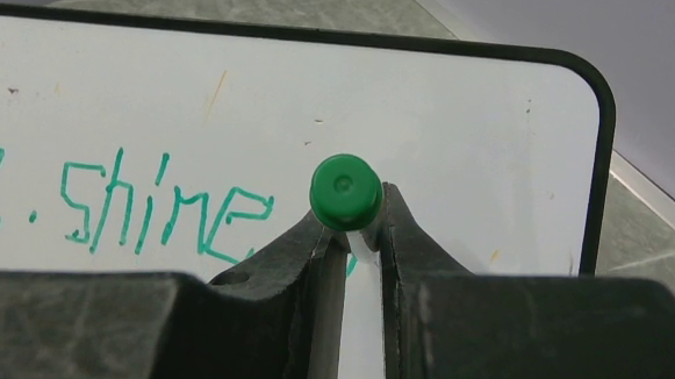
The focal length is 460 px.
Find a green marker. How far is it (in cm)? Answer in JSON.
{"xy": [345, 192], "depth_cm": 9.6}
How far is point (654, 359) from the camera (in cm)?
3.1
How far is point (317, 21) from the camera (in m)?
0.515
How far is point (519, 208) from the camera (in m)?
0.175
